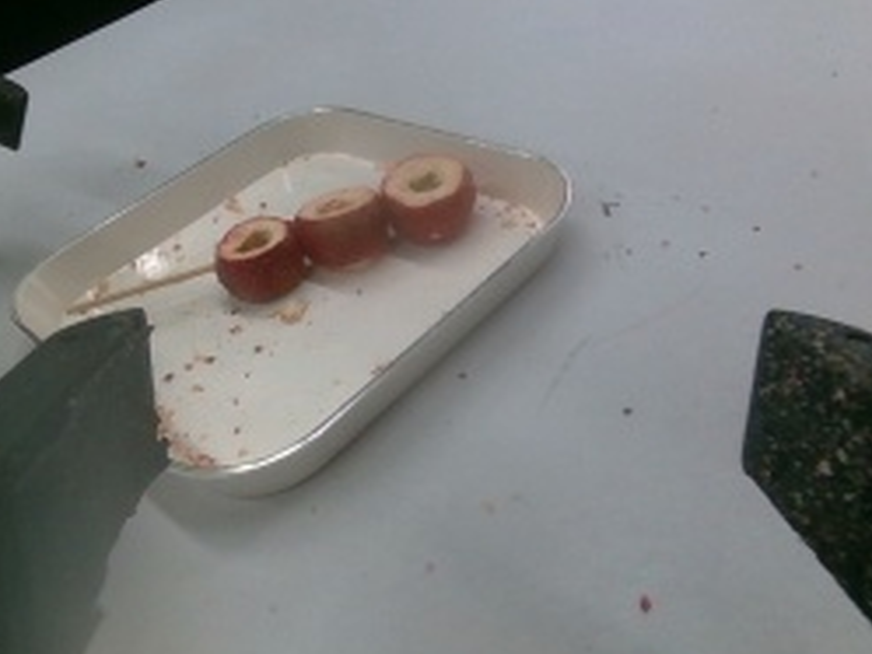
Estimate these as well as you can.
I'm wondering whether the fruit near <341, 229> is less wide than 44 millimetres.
Yes
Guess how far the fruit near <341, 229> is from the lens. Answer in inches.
9.3 inches
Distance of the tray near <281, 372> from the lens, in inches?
8.6 inches
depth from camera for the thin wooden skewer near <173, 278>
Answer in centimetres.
27.1 centimetres
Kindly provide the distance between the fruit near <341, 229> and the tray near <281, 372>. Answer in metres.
0.049 metres
